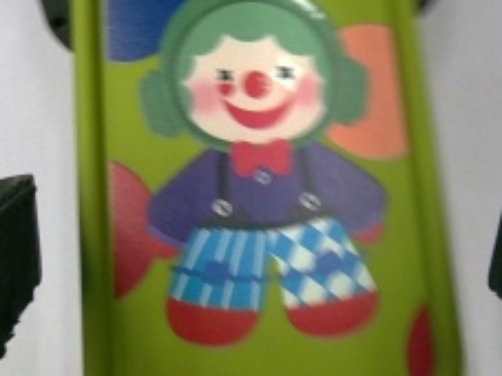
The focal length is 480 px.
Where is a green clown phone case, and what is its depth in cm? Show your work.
Position in the image: (270, 304)
Endpoints: (80, 162), (431, 149)
Size in pixels = √((431 − 80)² + (162 − 149)²) = 351 px
Real size ≈ 7.4 cm
Depth = focal length × real size / size in pixels = 480 × 7.4 / 351 = 10.1 cm
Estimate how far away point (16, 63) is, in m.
0.187
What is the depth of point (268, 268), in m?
0.098
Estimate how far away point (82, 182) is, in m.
0.099
